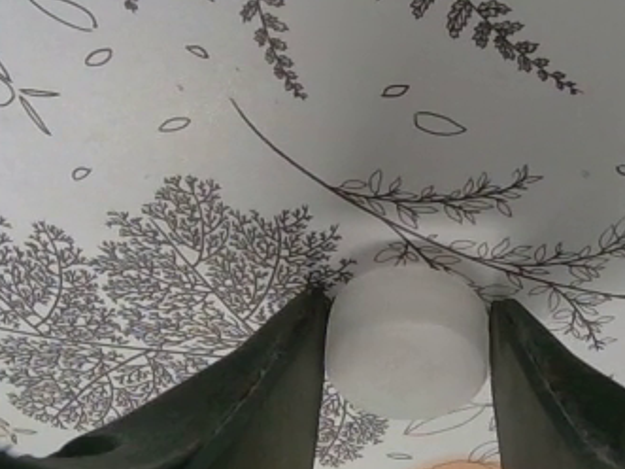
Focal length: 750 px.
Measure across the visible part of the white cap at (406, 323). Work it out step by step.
Physical span ~ 3.1 cm
Opposite edges: (406, 265), (406, 418)
Span in the image = 418 - 265 = 153 px
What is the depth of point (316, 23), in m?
0.111
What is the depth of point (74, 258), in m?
0.143
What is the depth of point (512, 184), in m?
0.129
